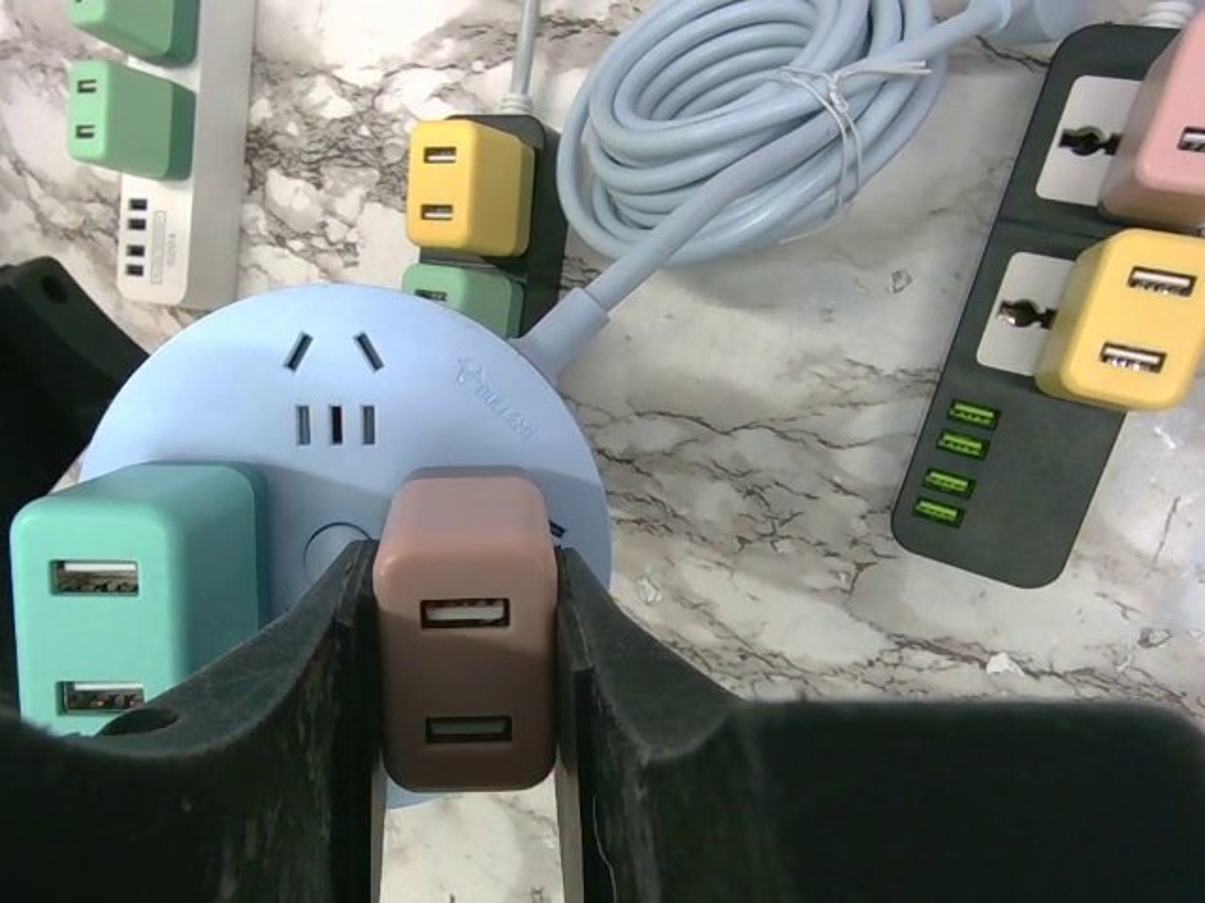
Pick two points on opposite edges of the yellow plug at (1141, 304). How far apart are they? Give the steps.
Real size ≈ 4.1 cm
Endpoints: (1104, 406), (1167, 235)
Size in the image = √((1167 - 1104)² + (406 - 235)²) = 182 px
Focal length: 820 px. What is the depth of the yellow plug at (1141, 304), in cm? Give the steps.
Distance = focal length · real size / size in the image = 820 · 4.1 / 182 = 18.5 cm
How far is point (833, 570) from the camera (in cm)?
29.5
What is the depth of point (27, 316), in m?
0.203
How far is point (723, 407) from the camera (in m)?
0.307
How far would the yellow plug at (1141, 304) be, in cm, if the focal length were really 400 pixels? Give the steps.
Distance = focal length · real size / size in the image = 400 · 4.1 / 182 = 9.0 cm
